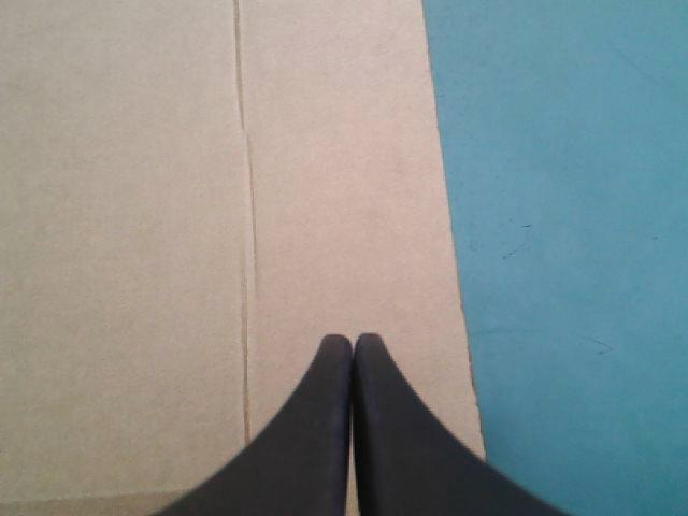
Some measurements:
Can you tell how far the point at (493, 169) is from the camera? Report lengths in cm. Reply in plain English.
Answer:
Looking through the camera, the point at (493, 169) is about 26.5 cm away.
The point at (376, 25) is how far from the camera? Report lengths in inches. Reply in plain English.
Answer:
The point at (376, 25) appears at a camera distance of 11.4 in.
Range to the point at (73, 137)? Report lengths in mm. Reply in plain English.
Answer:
The point at (73, 137) sits 284 mm from the camera.
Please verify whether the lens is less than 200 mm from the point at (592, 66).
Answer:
No.
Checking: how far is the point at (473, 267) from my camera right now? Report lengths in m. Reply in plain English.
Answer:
From where the picture was taken, the point at (473, 267) is about 0.252 m away.
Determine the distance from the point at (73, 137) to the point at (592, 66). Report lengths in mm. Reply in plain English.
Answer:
The 3D distance between the point at (73, 137) and the point at (592, 66) comes to 273 mm.
